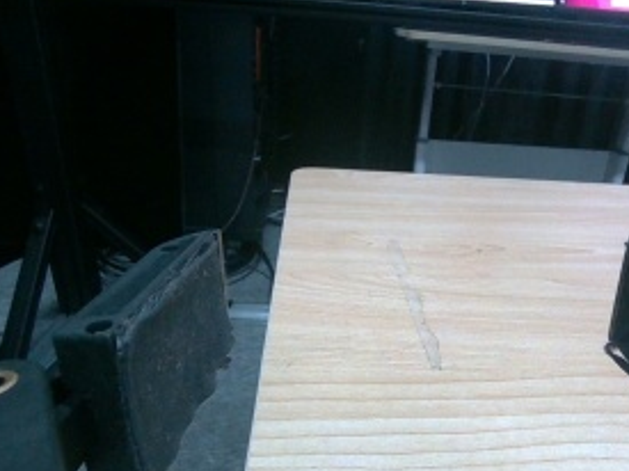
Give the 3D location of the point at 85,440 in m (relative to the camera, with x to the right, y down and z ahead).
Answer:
(-0.031, 0.028, 0.071)

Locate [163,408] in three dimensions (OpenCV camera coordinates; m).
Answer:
(-0.023, 0.026, 0.078)

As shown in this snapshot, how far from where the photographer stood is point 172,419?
8.1 centimetres

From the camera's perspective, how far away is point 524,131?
1.57 metres

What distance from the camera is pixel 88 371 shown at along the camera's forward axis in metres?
0.07

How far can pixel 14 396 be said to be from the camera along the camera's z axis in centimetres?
6.4

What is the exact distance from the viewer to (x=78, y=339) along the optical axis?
0.07m

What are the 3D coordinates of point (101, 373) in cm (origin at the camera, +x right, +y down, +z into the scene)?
(-2.8, 1.8, 6.8)

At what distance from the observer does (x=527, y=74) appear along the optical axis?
1.50 meters

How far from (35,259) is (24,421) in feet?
2.95

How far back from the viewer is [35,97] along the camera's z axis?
0.78 metres

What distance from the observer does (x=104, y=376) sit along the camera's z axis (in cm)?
6.8

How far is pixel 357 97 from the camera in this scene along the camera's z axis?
1.61m
